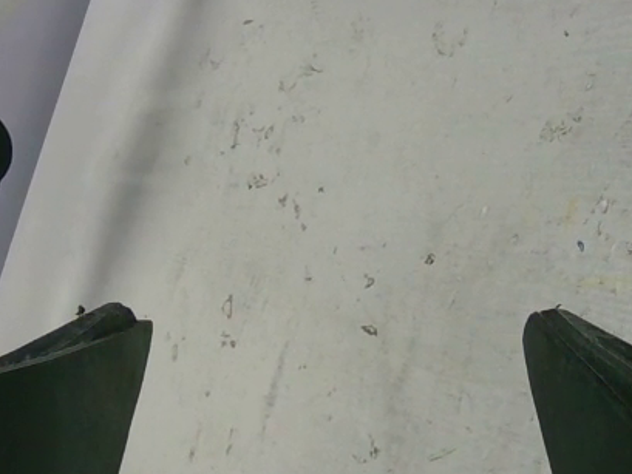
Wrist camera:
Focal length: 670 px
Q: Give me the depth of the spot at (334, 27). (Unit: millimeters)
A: The spot at (334, 27) sits about 404 millimeters away.
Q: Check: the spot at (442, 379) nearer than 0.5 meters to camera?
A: Yes
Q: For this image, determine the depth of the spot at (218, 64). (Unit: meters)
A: That's 0.507 meters.
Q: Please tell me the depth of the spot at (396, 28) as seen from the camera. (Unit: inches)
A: About 14.1 inches.
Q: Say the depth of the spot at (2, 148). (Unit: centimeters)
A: Around 47.4 centimeters.
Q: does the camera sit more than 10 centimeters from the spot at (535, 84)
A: Yes
